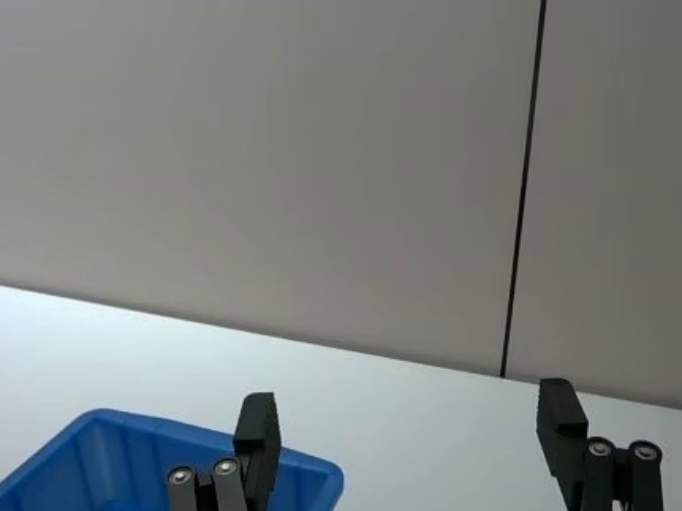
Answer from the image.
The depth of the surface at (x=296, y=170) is 561mm.
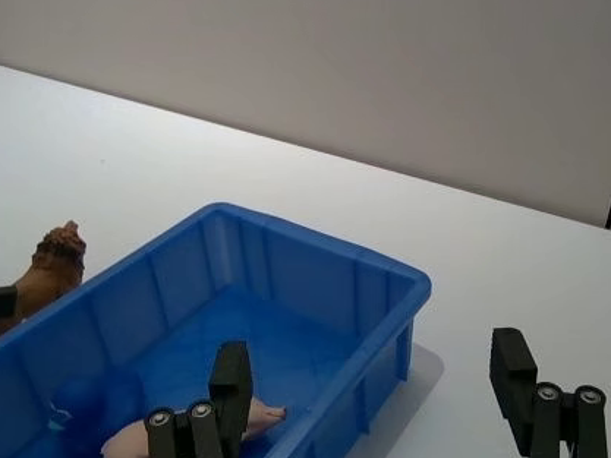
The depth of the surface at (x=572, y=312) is 409mm.
